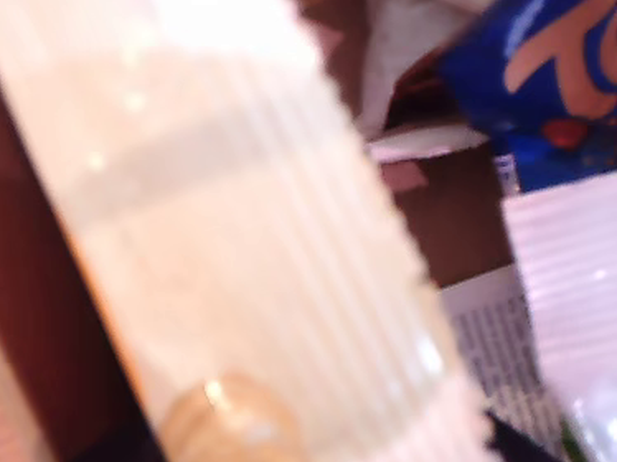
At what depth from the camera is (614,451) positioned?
0.374 feet

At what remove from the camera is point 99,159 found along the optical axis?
73 mm

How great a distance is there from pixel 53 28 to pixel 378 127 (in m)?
0.127

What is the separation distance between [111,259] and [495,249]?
13.6 centimetres

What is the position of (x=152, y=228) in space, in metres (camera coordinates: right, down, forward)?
(-0.015, 0.000, 0.073)

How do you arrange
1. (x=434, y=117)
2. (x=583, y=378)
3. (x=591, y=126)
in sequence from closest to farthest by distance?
(x=583, y=378)
(x=591, y=126)
(x=434, y=117)

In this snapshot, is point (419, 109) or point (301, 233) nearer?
point (301, 233)

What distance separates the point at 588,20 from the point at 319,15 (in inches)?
3.29

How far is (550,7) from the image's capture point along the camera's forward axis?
0.121m

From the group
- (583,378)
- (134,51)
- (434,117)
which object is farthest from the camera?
(434,117)

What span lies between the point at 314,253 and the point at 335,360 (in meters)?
0.011

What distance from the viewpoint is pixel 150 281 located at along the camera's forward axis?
0.074m

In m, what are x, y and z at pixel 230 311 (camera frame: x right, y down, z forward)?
(-0.008, 0.008, 0.073)

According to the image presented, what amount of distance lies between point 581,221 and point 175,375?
0.060 metres

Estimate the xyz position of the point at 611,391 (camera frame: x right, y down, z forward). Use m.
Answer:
(0.044, 0.023, 0.110)

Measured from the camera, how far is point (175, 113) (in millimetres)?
72

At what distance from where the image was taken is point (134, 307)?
0.074m

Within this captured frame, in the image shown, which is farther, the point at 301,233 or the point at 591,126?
the point at 591,126

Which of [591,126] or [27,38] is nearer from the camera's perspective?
[27,38]

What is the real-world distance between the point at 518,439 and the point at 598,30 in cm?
6.8

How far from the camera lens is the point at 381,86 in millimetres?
190

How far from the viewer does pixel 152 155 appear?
7.3 centimetres

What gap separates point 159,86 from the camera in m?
0.072
